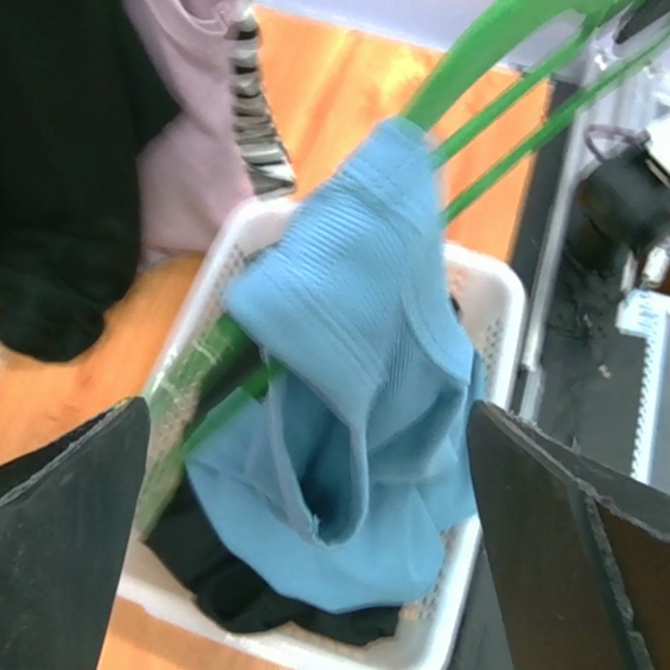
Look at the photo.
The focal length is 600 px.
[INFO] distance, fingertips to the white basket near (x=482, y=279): 40.8 centimetres.
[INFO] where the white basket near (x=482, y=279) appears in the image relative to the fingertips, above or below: Above.
